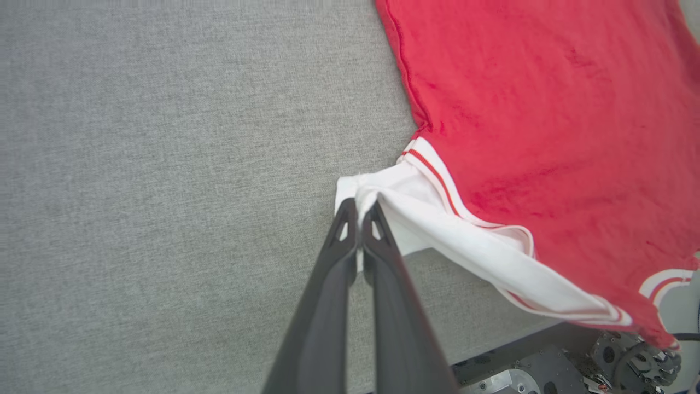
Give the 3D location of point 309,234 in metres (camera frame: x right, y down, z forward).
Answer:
(-0.023, 0.027, 0.158)

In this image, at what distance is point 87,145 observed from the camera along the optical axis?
14.1 centimetres

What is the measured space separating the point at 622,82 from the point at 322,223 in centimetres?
27.4

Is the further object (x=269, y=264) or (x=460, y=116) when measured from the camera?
(x=460, y=116)

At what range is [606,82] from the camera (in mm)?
207

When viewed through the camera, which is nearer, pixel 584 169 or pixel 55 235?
pixel 55 235

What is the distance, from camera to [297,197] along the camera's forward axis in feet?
0.52

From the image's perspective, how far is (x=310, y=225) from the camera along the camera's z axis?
6.22 inches

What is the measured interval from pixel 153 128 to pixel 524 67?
250 mm

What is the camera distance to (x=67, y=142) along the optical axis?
14.0cm

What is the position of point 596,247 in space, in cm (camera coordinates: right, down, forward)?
(17.9, 4.3, 18.5)

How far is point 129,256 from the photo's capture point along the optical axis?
0.14m

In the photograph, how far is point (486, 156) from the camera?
17.4cm

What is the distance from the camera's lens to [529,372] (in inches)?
14.50

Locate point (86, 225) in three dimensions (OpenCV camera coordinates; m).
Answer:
(-0.140, 0.020, 0.138)

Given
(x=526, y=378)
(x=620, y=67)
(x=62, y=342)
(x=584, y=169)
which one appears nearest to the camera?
(x=62, y=342)

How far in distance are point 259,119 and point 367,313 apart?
0.13m

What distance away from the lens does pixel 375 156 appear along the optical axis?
16.8cm

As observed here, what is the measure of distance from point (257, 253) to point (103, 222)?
8.3 centimetres

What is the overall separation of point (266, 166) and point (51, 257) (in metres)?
0.12

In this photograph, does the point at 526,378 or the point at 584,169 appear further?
the point at 526,378

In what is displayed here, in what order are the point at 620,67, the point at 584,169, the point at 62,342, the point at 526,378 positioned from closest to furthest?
the point at 62,342 < the point at 584,169 < the point at 620,67 < the point at 526,378

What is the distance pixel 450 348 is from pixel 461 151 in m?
0.13
